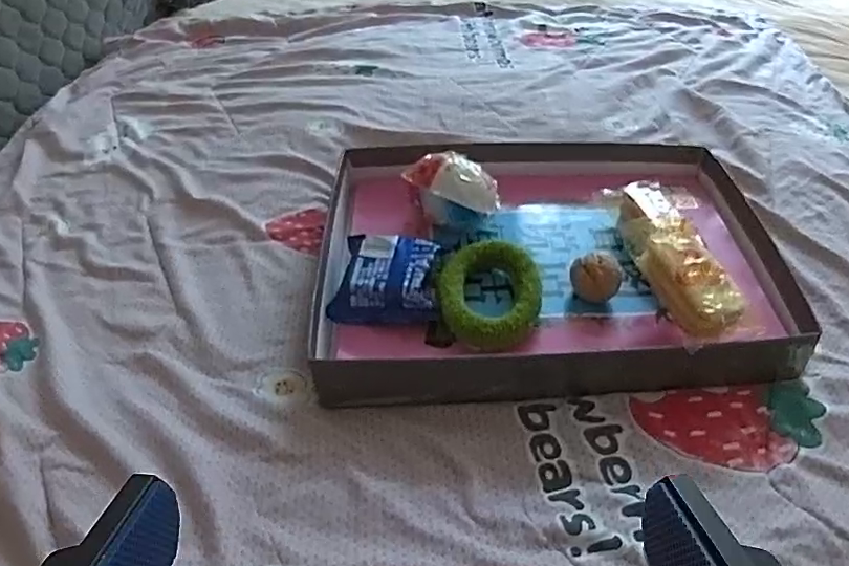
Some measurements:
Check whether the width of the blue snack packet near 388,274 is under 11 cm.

yes

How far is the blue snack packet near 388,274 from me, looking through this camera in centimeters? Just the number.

40.5

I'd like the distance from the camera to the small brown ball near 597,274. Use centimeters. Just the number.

39.3

